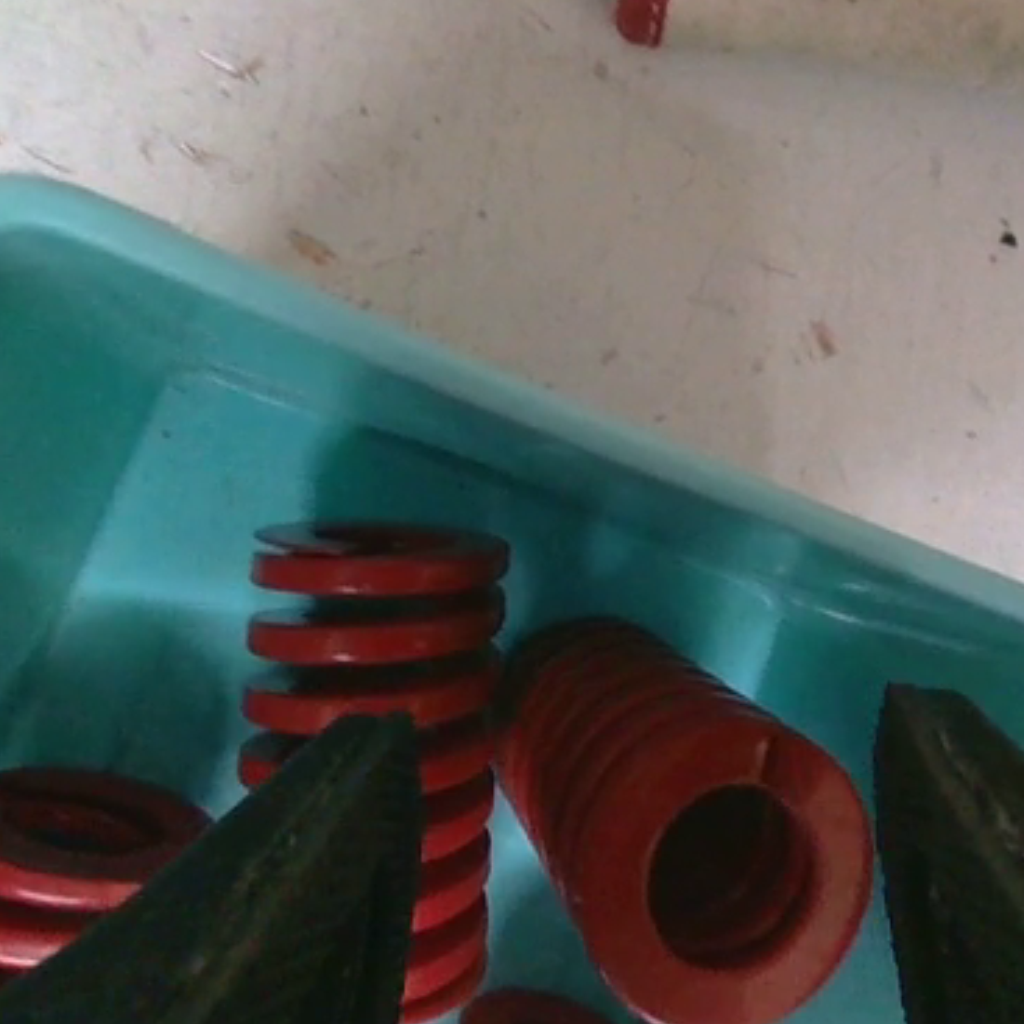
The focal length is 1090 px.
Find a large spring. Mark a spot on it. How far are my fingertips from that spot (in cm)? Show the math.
Where the fingertips would meet: at (630, 752), depth: about 9.6 cm
Large spring: at (698, 835), depth: about 10.9 cm
Ahead = object depth - fingertip depth = 10.9 - 9.6 = 1.3 cm
Right of the fingertips: about 0.7 cm
Down from the fingertips: about 1.3 cm
Distance = sqrt(ahead^2 + right^2 + down^2) = sqrt(1.3^2 + 0.7^2 + 1.3^2) = 2.0 cm
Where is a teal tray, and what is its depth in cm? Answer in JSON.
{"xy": [79, 397], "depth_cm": 10.7}
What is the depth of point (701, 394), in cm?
15.7
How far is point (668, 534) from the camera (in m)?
0.142
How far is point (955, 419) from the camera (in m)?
0.169
